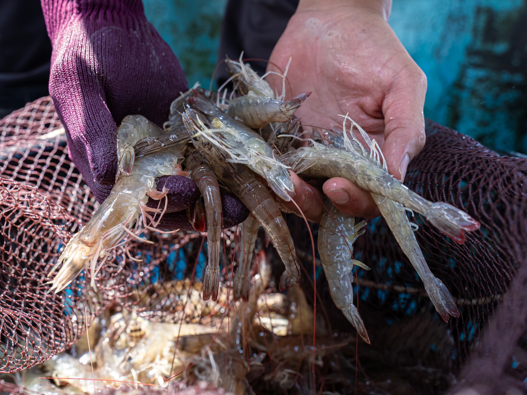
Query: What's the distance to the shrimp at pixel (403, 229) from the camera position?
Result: 13.6 inches.
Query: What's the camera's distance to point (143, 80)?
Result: 17.3 inches.
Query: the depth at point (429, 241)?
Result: 16.0 inches.
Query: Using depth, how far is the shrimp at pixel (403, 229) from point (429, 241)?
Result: 2.8 inches.
